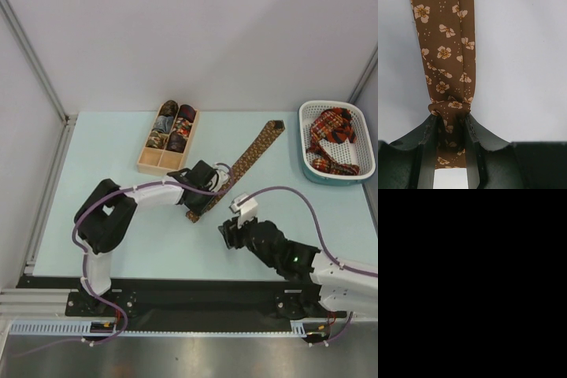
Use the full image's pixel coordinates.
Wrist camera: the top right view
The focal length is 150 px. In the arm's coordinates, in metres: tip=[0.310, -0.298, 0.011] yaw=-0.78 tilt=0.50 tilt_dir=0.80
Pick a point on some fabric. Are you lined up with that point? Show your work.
Fabric: at (445, 75)
Where the gripper would land: (450, 114)
Gap right in the image ≈ -0.003 m
Gap up in the image ≈ 0.042 m
Image right, in the arm's axes = (cos(yaw), sin(yaw)) = (cos(-0.78), sin(-0.78)) = (0.711, -0.703)
Image up, in the arm's axes = (-sin(yaw), cos(yaw)) = (0.703, 0.711)
Move = gap right × image right + gap up × image up = -0.003 × (0.711, -0.703) + 0.042 × (0.703, 0.711) = (0.027, 0.032) m
New position = tip + move = (0.310, -0.298) + (0.027, 0.032) = (0.337, -0.266) m
Length of the move = √(0.027² + 0.032²) = 0.042 m
Lined up (within 0.02 m)? 0.042 ≥ 0.02, so no
